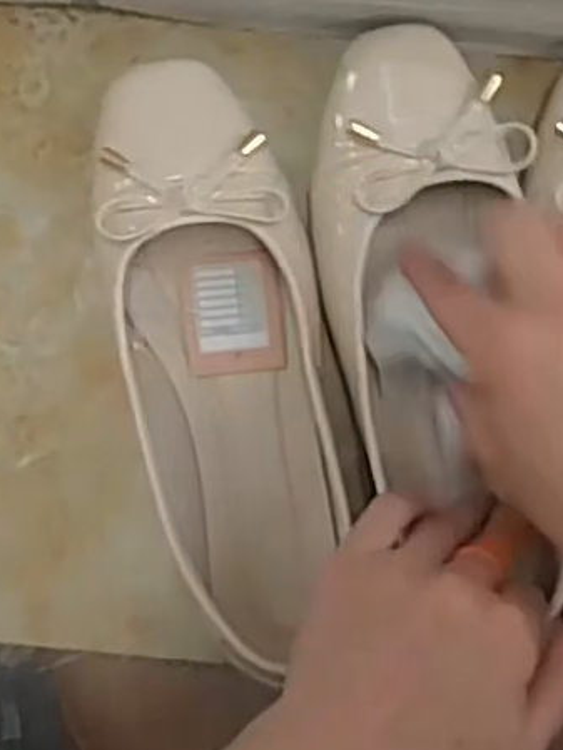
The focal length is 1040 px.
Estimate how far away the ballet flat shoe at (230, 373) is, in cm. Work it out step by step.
Opposite edges: (131, 66), (281, 681)
Real size across the line of sight ≈ 25.4 cm
Size in pixels = √((281 − 131)² + (681 − 66)²) = 633 px
Depth = focal length × real size / size in pixels = 1040 × 25.4 / 633 = 41.7 cm
